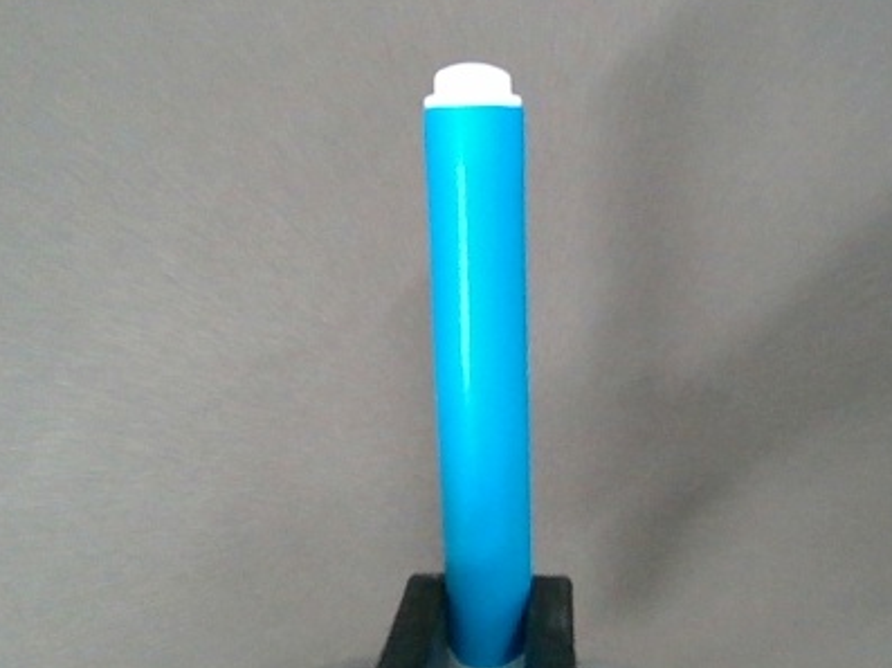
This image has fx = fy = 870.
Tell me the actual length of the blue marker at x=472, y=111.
10.1 cm
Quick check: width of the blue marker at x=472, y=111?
1.4 cm
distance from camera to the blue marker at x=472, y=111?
13.0 cm
